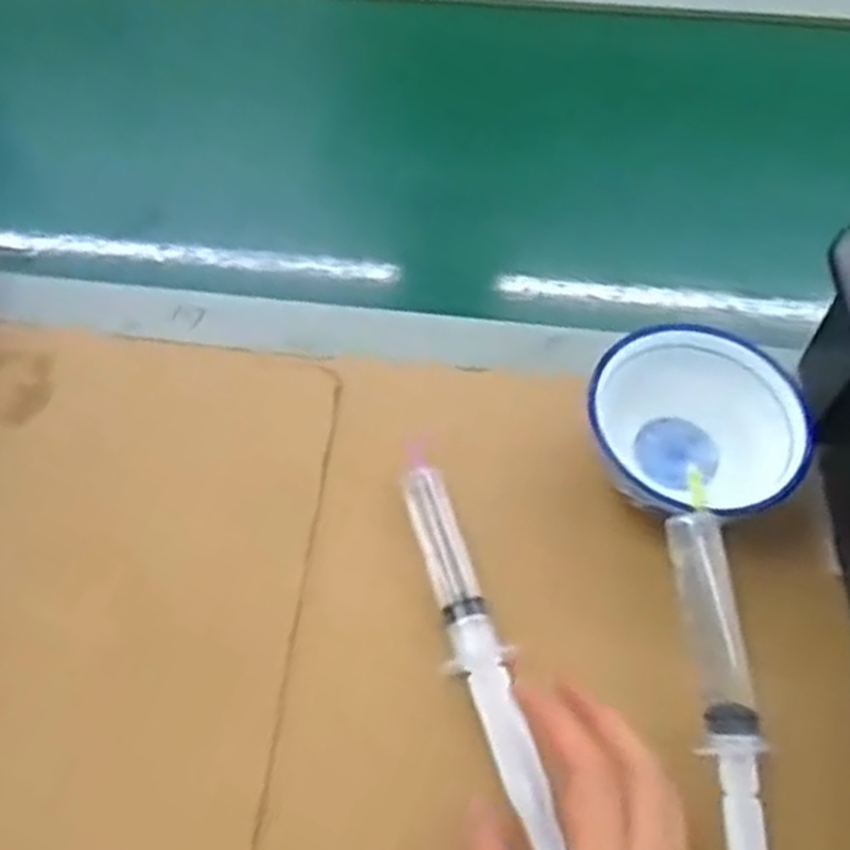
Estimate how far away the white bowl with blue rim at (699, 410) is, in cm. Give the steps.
Edge pixels: (587, 422), (808, 422)
Physical size ≈ 10.8 cm
Apparent size = 808 − 587 = 221 px
Focal length ≈ 910 px
Depth = focal length × physical size / apparent size = 910 × 10.8 / 221 = 44.5 cm
